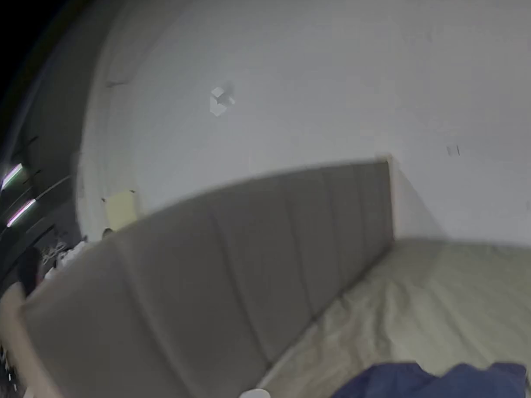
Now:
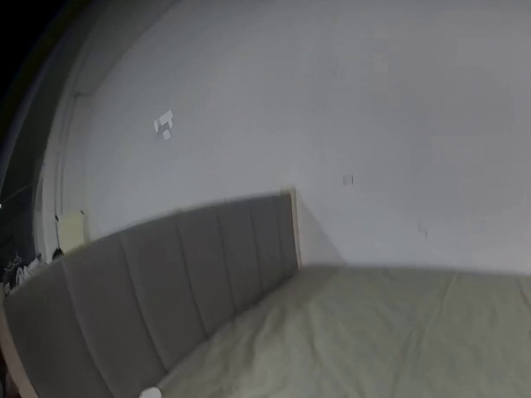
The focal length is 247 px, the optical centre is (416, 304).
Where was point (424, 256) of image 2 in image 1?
[530, 235]
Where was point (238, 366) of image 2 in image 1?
[372, 356]
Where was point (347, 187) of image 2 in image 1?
[452, 156]
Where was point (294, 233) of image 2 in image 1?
[391, 203]
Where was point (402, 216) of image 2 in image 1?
[510, 192]
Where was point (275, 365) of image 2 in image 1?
[422, 356]
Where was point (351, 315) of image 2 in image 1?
[483, 297]
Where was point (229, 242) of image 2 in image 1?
[338, 210]
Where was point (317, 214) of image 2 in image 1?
[416, 183]
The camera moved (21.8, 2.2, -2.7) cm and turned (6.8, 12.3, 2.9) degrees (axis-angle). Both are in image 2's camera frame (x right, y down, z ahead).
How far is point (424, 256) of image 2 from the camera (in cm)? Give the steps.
Same point in image 1: (530, 235)
Lens distortion: too large to triangulate
Depth by eye ≈ 109.8 cm
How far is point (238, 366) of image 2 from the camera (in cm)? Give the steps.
Same point in image 1: (372, 356)
Lens distortion: too large to triangulate
Depth by eye ≈ 43.5 cm
